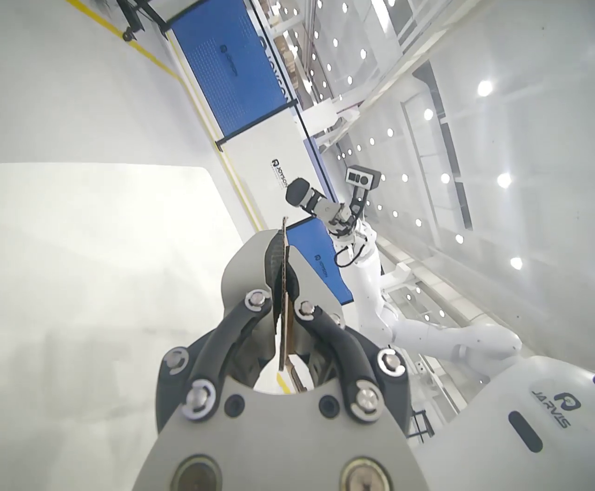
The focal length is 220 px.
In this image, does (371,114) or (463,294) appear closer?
(463,294)

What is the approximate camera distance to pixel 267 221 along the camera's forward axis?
10.882 ft

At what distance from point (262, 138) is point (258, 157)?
253 mm

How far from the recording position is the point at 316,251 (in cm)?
333.5

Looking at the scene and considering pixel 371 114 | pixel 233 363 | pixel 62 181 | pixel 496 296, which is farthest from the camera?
pixel 371 114

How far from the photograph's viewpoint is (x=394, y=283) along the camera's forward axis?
20.006 ft

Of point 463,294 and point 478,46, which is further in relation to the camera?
point 463,294

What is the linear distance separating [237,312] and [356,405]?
1.97 inches

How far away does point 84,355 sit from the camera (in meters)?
0.199

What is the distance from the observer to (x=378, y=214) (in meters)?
7.388

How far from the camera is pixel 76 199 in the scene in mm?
249

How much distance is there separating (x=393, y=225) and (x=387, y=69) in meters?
4.154

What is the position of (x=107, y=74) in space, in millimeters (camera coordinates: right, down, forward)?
(-1146, -1135, 1324)

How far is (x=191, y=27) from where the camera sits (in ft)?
8.437

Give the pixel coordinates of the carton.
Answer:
(284, 334)

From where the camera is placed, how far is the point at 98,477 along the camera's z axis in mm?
164

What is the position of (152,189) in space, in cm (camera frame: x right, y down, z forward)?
(-23.6, -10.7, 39.1)

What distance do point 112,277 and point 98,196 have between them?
4.29 inches
